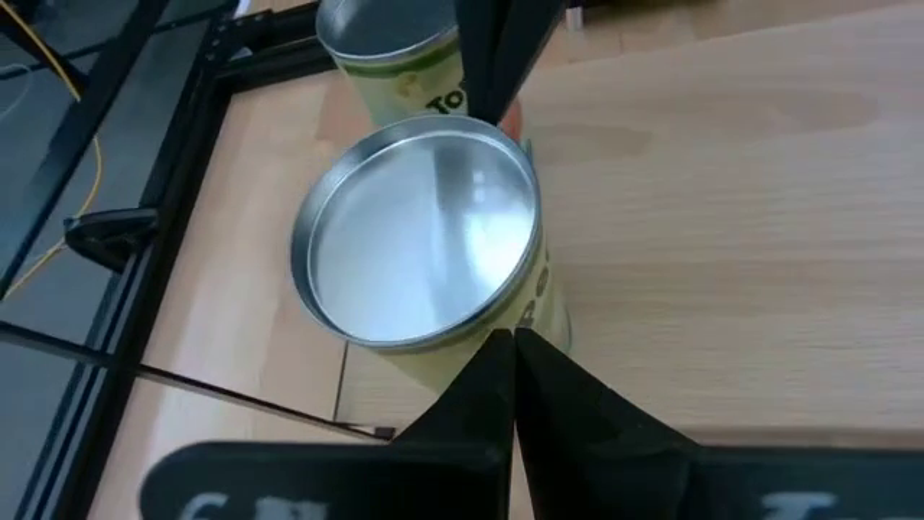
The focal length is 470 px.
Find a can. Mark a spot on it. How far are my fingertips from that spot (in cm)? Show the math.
Where the fingertips would meet: at (509, 346), depth ≈ 11.0 cm
Can: at (422, 266), depth ≈ 11.7 cm
Forward = object depth - fingertip depth = 11.7 - 11.0 = 0.7 cm
Right of the fingertips ≈ -2.1 cm
Down from the fingertips ≈ -1.9 cm
Straight-line distance = √(forward² + right² + down²) = √(0.7² + (-2.1)² + (-1.9)²) = 2.9 cm
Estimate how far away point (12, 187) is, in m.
2.123
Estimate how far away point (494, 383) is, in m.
0.076
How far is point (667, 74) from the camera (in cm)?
24.2
